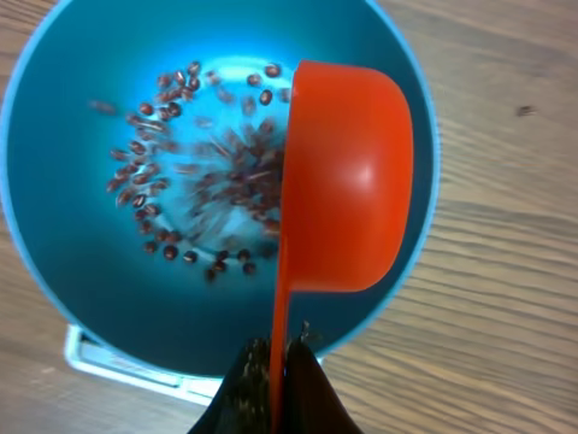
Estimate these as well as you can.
distant one of the surface at (570, 182), the surface at (58, 47)	The surface at (570, 182).
the surface at (1, 72) camera distance	24 cm.
camera-to-surface at (105, 409) distance	26 cm.
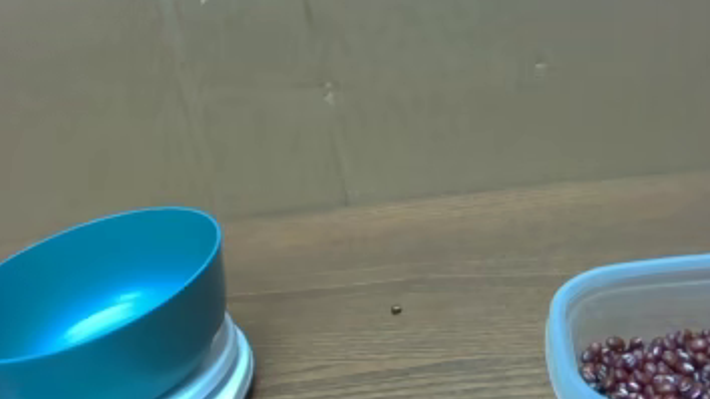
distant one of the surface at (103, 205), the surface at (708, 133)	The surface at (103, 205).
the surface at (598, 71) camera distance	56 cm.
camera-to-surface at (21, 11) distance	64 cm.
